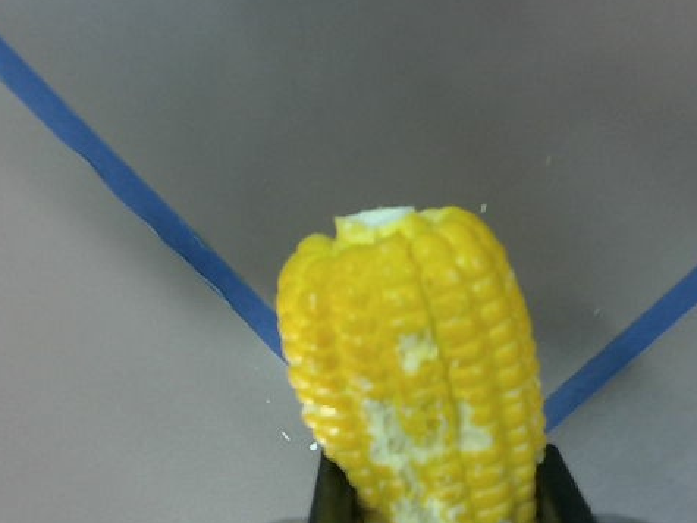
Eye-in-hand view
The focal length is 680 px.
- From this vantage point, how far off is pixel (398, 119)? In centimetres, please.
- 22.3 cm
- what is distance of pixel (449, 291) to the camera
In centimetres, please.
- 12.6 cm
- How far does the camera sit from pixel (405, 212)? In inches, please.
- 5.3 in
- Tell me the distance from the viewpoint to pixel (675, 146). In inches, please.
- 8.6 in
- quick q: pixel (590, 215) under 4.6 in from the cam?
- No
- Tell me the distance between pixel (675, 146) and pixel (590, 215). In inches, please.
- 1.4 in
